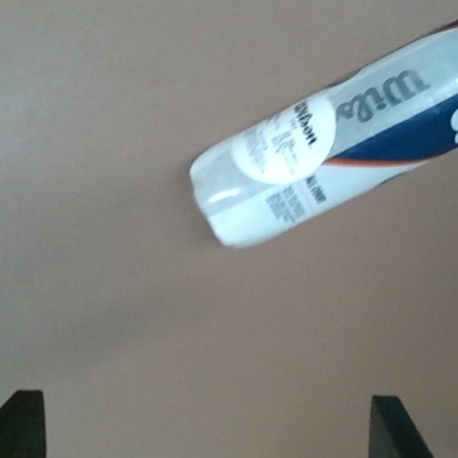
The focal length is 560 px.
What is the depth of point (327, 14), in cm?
37.9
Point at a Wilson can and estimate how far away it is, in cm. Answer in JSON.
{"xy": [448, 89], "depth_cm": 31.9}
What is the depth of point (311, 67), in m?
0.39
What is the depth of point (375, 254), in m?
0.43
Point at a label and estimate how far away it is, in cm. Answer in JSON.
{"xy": [281, 150], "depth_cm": 34.3}
